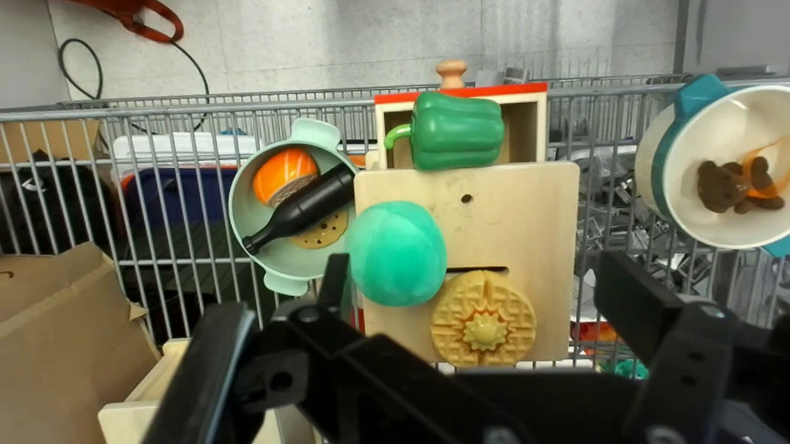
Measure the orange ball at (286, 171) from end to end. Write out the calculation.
Actual size ≈ 5.6 cm
Edges: (255, 194), (309, 155)
Size in pixels = sqrt((309 - 255)^2 + (194 - 155)^2) = 67 px
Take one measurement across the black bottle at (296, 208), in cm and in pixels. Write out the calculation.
Actual size ≈ 3.1 cm
Edges: (289, 196), (309, 228)
Size in pixels = sqrt((309 - 289)^2 + (228 - 196)^2) = 38 px
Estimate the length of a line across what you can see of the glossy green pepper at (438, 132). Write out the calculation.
Actual size ≈ 6.5 cm
Edges: (398, 126), (502, 142)
Size in pixels = sqrt((502 - 398)^2 + (142 - 126)^2) = 105 px
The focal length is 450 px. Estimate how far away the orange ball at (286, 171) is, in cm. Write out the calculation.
Depth = focal length * actual size / size in pixels = 450 * 5.6 / 67 = 37.6 cm
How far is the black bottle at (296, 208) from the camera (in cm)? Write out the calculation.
Depth = focal length * actual size / size in pixels = 450 * 3.1 / 38 = 36.7 cm
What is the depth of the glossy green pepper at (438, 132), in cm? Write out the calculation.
Depth = focal length * actual size / size in pixels = 450 * 6.5 / 105 = 27.9 cm
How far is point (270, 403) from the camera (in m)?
0.115
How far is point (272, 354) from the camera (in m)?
0.111
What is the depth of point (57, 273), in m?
0.392
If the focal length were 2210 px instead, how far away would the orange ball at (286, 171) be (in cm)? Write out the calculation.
Depth = focal length * actual size / size in pixels = 2210 * 5.6 / 67 = 184.7 cm
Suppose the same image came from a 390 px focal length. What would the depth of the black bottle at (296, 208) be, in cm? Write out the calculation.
Depth = focal length * actual size / size in pixels = 390 * 3.1 / 38 = 31.8 cm
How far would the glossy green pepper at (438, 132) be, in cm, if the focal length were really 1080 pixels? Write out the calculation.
Depth = focal length * actual size / size in pixels = 1080 * 6.5 / 105 = 66.9 cm
